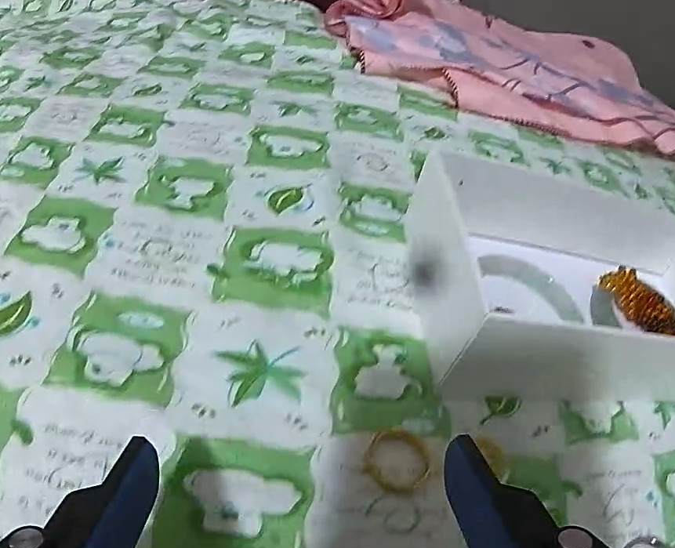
further back: point (235, 480) or the white box near (576, 351) = The white box near (576, 351).
3D dist point (116, 216) to the white box near (576, 351) = 19.3cm.
depth at point (479, 302) = 14.4cm.
which nearer point (116, 216) vs point (67, 530) = Point (67, 530).
distant one of point (576, 297), point (398, 48) = Point (398, 48).
point (367, 76) distance from point (67, 530) = 35.5cm.
point (367, 76) distance from lens = 35.3cm.
